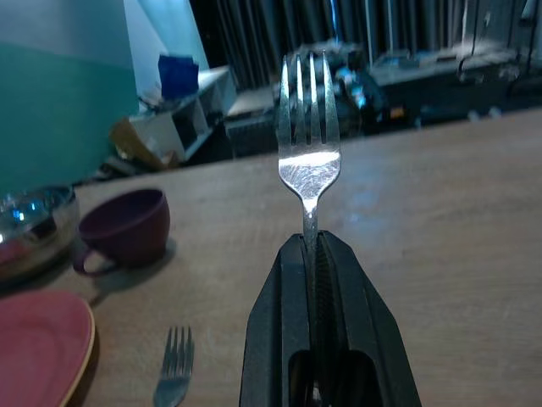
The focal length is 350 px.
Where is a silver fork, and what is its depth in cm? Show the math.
Pixel: (309, 160)
Edge pixels: (278, 171), (339, 168)
Size in the image = √((339 − 278)² + (171 − 168)²) = 61 px
Real size ≈ 2.3 cm
Distance from the camera = focal length × real size / size in the image = 350 × 2.3 / 61 = 13.2 cm
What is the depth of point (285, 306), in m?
0.07
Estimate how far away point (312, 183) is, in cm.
12.5
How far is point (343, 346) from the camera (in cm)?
6.7
